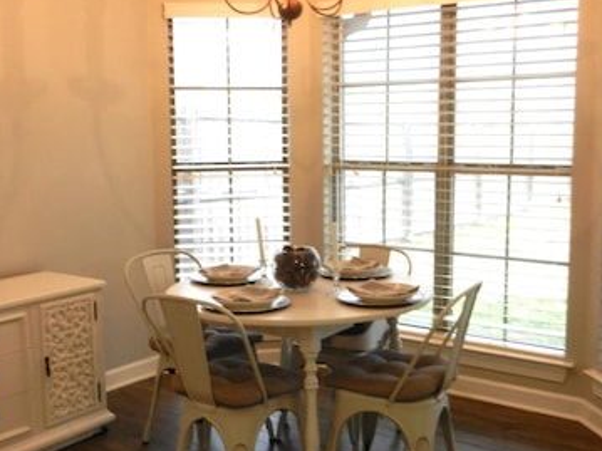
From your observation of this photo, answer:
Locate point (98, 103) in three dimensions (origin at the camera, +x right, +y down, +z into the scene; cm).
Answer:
(-109, -66, 434)

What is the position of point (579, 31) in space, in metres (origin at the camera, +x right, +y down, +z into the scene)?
(1.34, -0.94, 3.93)

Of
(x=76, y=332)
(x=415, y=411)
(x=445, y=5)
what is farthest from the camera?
(x=445, y=5)

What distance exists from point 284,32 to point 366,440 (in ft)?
8.05

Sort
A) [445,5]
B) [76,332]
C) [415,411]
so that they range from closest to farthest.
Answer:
[415,411] < [76,332] < [445,5]

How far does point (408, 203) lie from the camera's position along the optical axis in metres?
4.61

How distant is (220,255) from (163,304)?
190 centimetres

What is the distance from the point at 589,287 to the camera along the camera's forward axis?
13.1 ft

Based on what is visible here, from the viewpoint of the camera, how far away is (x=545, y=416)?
13.5 ft

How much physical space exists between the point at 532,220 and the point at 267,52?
5.93 ft

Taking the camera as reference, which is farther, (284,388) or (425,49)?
(425,49)

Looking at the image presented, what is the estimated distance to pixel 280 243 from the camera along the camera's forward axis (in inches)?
192

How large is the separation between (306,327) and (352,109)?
213cm

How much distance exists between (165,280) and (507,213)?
5.95 ft

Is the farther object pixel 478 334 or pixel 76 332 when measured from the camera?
pixel 478 334

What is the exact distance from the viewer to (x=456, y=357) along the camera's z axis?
10.1 feet

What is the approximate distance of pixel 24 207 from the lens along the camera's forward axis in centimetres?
397

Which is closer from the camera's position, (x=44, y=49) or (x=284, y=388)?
(x=284, y=388)

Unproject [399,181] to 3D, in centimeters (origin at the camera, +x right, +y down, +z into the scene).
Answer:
(56, -25, 463)

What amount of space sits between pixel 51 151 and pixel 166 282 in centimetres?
89

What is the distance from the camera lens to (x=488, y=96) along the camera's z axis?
14.0ft

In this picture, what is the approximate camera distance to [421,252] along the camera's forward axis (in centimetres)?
459

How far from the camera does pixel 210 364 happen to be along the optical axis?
3.27 metres
